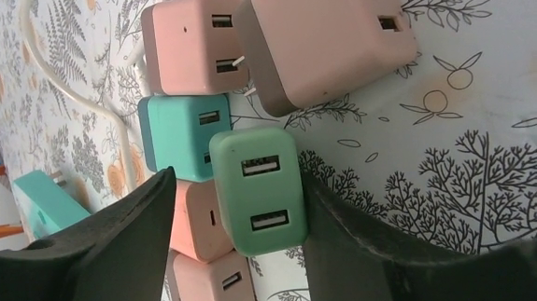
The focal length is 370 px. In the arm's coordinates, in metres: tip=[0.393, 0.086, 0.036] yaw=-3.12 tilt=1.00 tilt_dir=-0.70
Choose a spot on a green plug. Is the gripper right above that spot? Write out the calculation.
Green plug: pixel (261, 199)
Going straight down, the gripper lands at: (273, 167)
Gap right in the image ≈ 0.026 m, ignoring height (the point only appears left of the landing spot because of the viewpoint)
Gap up in the image ≈ 0.003 m
Image right, in the arm's axes = (cos(yaw), sin(yaw)) = (cos(-3.12), sin(-3.12)) = (-1.000, -0.022)
Image up, in the arm's axes = (-sin(yaw), cos(yaw)) = (0.022, -1.000)
Move = gap right × image right + gap up × image up = 0.026 × (-1.000, -0.022) + 0.003 × (0.022, -1.000) = (-0.026, -0.004) m
Goal = tip + move = (0.393, 0.086) + (-0.026, -0.004) = (0.367, 0.082) m
Distance to move = √((-0.026)² + (-0.004)²) = 0.026 m
Lined up (within 0.02 m)? 0.026 ≥ 0.02, so no
